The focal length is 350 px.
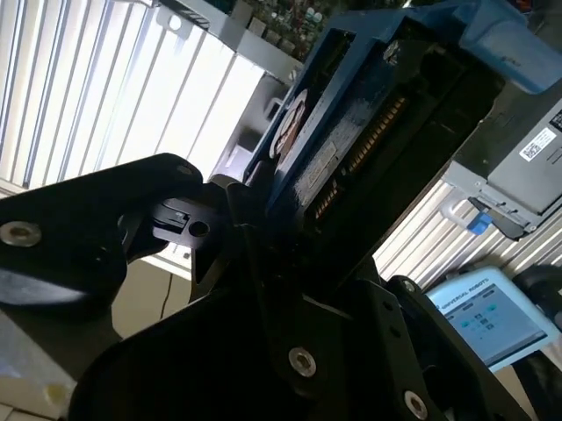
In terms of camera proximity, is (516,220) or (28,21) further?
(28,21)

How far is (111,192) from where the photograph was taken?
85 millimetres

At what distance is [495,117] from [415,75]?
0.282m

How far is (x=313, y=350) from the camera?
68 mm

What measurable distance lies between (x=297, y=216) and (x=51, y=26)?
0.435m

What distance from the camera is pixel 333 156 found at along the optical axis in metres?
0.098

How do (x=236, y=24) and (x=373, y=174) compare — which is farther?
(x=236, y=24)

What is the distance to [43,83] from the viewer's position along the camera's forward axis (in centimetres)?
41.3

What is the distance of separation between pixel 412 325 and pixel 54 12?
1.534 feet

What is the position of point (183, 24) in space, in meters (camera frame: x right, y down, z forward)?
(-0.107, -0.205, 0.380)

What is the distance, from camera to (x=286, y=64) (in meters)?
0.239

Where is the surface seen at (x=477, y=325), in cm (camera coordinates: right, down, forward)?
(32.1, 18.9, 56.1)

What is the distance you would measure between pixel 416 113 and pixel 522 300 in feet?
1.909

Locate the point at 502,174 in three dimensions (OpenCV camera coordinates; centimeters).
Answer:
(18.2, -2.9, 28.2)

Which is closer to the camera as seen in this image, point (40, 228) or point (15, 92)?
point (40, 228)

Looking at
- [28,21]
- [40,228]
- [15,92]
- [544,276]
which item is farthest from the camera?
[544,276]

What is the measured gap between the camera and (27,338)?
0.192 ft

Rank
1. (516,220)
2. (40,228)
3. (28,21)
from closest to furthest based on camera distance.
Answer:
1. (40,228)
2. (516,220)
3. (28,21)

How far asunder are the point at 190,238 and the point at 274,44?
1.003 feet

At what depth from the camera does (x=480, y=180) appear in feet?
0.922

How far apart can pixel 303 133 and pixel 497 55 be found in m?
0.066

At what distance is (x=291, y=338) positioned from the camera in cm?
6.9

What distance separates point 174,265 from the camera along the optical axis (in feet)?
1.781
